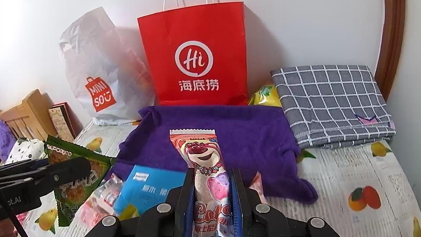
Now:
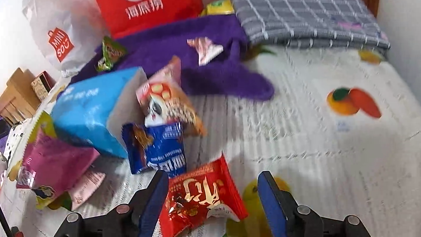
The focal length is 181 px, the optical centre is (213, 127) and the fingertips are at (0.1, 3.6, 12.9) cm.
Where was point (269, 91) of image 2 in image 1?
[314, 197]
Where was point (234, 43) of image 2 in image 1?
[290, 152]
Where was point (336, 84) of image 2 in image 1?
[355, 185]
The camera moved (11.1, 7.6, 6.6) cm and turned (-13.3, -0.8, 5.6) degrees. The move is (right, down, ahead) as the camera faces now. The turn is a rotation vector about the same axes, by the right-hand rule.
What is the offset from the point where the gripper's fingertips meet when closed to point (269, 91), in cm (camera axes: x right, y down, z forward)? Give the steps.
Match in image 1: (314, 197)
Lens distortion: too large to triangulate
Depth ≈ 18.6 cm
Right of the camera ≈ 6.1 cm
Down from the camera ≈ -3.9 cm
Offset = (right, down, depth) - fingertips = (6.1, -3.9, 18.6) - (0.1, 3.6, 12.9) = (6.0, -7.5, 5.7) cm
Between the fingers? no
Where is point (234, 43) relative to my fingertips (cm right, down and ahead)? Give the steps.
Match in image 1: (290, 152)
Lens distortion: too large to triangulate
Depth ≈ 22.1 cm
Right of the camera ≈ 2.8 cm
Down from the camera ≈ -11.2 cm
Offset = (right, down, depth) - fingertips = (2.8, -11.2, 22.1) - (0.1, 3.6, 12.9) = (2.7, -14.8, 9.2) cm
Between the fingers? no
